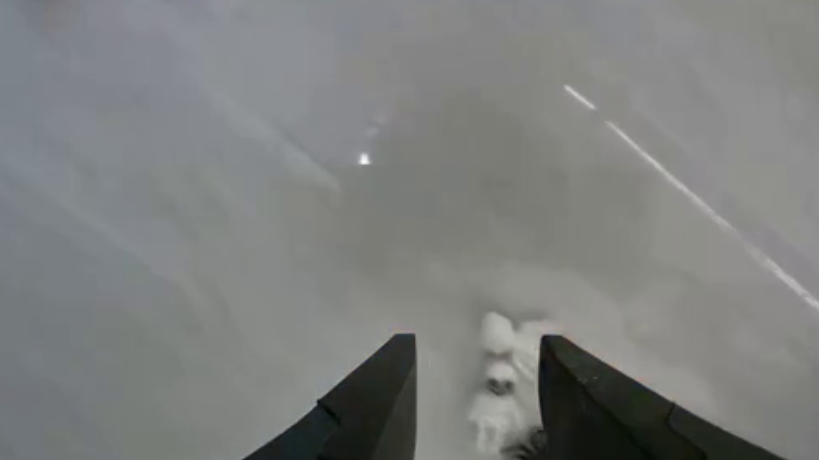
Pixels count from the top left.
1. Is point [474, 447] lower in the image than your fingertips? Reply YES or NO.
YES
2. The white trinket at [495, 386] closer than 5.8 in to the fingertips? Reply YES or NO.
YES
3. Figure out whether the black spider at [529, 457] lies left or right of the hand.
right
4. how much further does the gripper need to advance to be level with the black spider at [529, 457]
6.6 cm
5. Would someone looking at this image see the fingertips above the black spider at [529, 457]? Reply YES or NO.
YES
